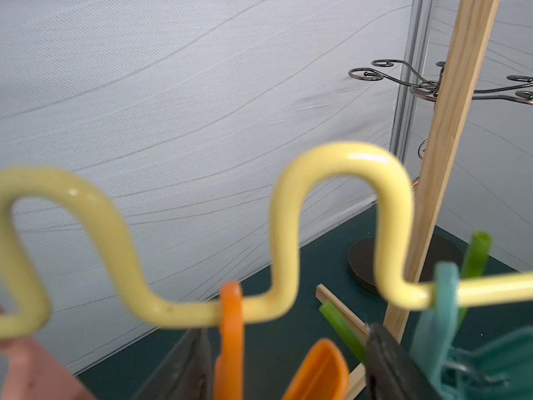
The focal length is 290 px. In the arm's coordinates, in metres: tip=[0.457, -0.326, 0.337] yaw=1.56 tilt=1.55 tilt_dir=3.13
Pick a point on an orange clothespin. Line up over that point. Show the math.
Orange clothespin: pixel (231, 341)
Where the gripper would land: (289, 339)
Gap right in the image ~ -0.016 m
Gap up in the image ~ -0.010 m
Image right, in the arm's axes = (cos(yaw), sin(yaw)) = (cos(1.56), sin(1.56)) = (0.011, 1.000)
Image up, in the arm's axes = (-sin(yaw), cos(yaw)) = (-1.000, 0.011)
Move = gap right * image right + gap up * image up = -0.016 * (0.011, 1.000) + (-0.010) * (-1.000, 0.011) = (0.010, -0.016) m
Target = tip + move = (0.457, -0.326) + (0.010, -0.016) = (0.467, -0.342) m
Distance to move = sqrt(0.010**2 + (-0.016)**2) = 0.019 m
Lined up before moving (within 0.02 m)? 0.019 < 0.02, so yes
